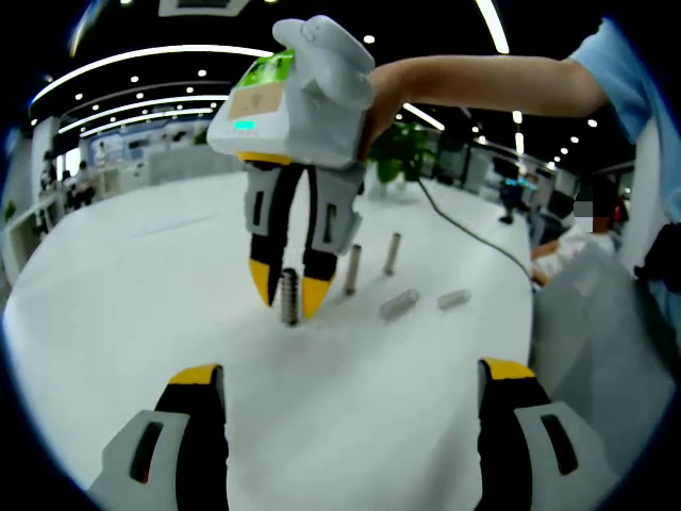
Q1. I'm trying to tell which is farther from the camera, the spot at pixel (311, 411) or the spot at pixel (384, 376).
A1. Between the spot at pixel (384, 376) and the spot at pixel (311, 411), the one that lies farther from the camera is the spot at pixel (384, 376).

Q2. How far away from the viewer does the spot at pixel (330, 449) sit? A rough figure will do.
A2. From where the picture was taken, the spot at pixel (330, 449) is about 4 in away.

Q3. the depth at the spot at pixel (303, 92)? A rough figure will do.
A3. The camera is separated from the spot at pixel (303, 92) by 3 in.

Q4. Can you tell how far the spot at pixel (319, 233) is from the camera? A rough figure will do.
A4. Measured from the camera, the spot at pixel (319, 233) is 6 in away.

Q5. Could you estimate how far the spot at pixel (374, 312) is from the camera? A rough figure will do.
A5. Along the camera's viewing axis, the spot at pixel (374, 312) is 9 in out.

